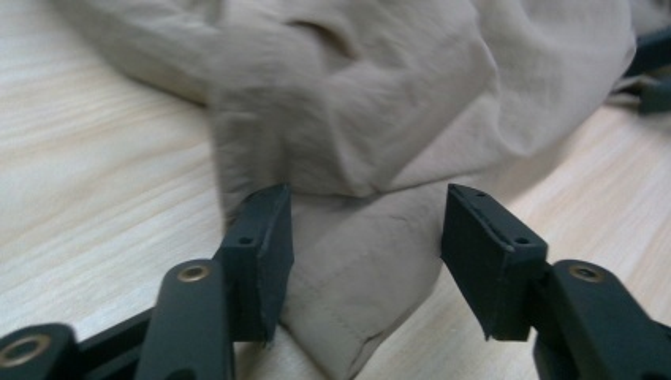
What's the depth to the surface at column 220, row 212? 10.2 cm
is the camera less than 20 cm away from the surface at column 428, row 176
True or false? true
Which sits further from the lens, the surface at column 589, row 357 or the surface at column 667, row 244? the surface at column 667, row 244
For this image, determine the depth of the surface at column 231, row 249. 6.8 cm
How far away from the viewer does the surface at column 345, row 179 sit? 10.3 cm
